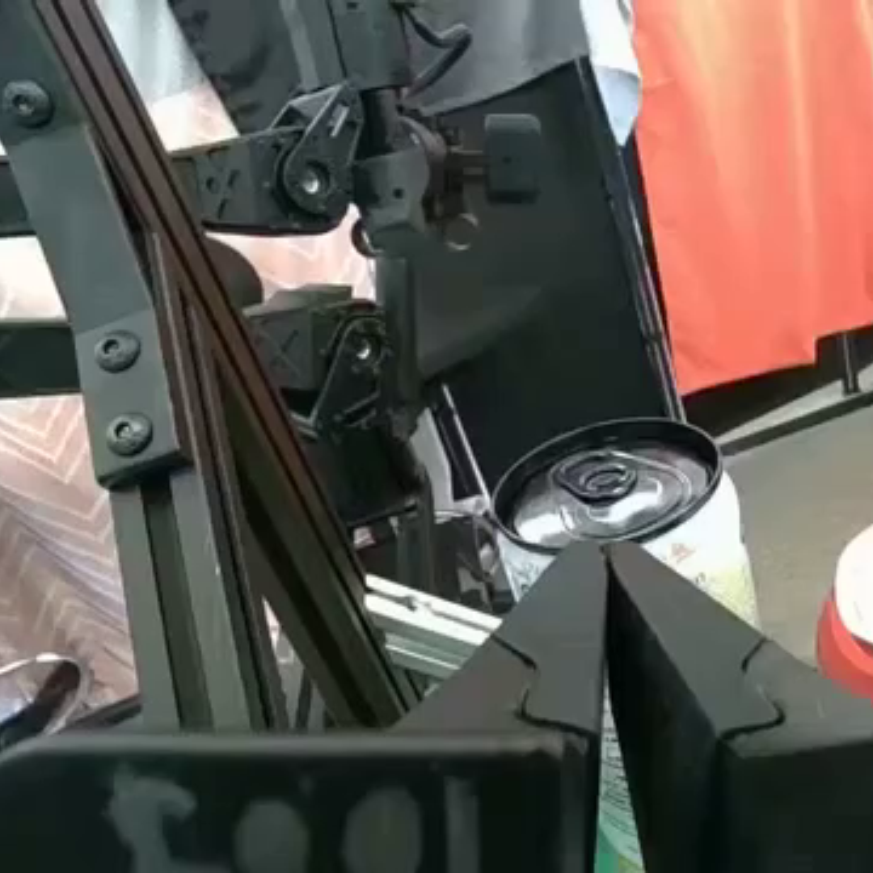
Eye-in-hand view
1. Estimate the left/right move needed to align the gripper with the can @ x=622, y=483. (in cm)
1cm to the right
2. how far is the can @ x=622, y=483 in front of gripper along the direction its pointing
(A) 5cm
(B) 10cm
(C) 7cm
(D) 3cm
C
